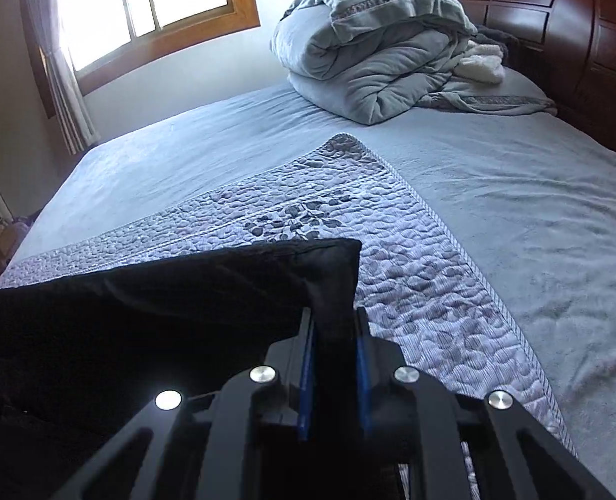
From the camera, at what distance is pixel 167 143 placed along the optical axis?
1.011m

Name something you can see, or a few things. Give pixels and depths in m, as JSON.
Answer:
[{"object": "quilted lilac coverlet", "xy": [422, 295], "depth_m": 0.323}, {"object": "folded grey duvet", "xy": [372, 40], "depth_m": 0.691}, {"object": "bed", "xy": [557, 225], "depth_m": 0.342}]

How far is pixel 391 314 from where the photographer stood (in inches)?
12.44

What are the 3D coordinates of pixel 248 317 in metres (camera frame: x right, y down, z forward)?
(-0.030, 0.034, 0.152)

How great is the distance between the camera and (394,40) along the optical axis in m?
0.693

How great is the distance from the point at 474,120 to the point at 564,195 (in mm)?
344

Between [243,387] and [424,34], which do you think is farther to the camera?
[424,34]

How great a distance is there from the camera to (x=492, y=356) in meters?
0.243

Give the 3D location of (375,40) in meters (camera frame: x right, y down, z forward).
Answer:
(0.175, -0.582, 0.690)

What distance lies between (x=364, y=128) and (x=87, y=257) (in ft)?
2.432

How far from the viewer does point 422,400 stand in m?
0.065

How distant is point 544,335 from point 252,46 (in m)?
1.973

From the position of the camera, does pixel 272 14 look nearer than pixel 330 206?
No

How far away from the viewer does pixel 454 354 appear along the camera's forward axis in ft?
0.847

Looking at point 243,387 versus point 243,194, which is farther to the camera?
point 243,194

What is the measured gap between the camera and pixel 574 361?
208 mm

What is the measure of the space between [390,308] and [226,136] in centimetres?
81.6

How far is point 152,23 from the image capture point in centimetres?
138.6
